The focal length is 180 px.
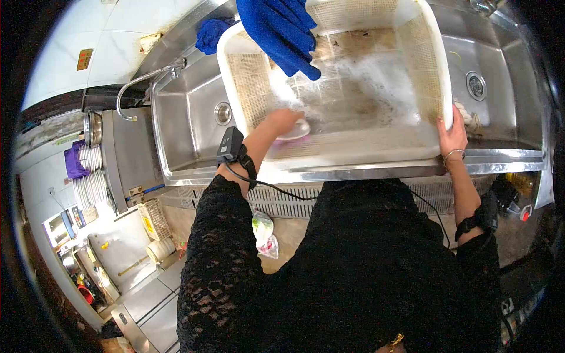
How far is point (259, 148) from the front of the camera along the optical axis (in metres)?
0.37

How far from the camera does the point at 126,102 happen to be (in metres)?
1.08

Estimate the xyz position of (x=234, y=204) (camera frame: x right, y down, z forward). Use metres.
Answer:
(-0.088, 0.044, 0.266)

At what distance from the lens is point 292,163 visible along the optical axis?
47.6cm

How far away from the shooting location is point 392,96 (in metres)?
0.44

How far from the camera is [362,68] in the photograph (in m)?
0.44

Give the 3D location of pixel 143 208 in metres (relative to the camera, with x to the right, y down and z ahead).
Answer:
(-2.825, 0.633, 2.542)

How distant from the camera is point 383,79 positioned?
0.43m

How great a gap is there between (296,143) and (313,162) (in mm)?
118

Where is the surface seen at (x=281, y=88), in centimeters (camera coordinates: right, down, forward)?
(-3.6, -28.9, 56.1)

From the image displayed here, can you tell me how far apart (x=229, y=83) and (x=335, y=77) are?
31.3cm

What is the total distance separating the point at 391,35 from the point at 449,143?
0.36m

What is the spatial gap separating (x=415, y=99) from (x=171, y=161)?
105.4cm

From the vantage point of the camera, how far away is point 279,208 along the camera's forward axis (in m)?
1.65

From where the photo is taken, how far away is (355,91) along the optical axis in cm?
47.8

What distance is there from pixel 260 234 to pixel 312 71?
5.123 feet

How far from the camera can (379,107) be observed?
0.47 meters
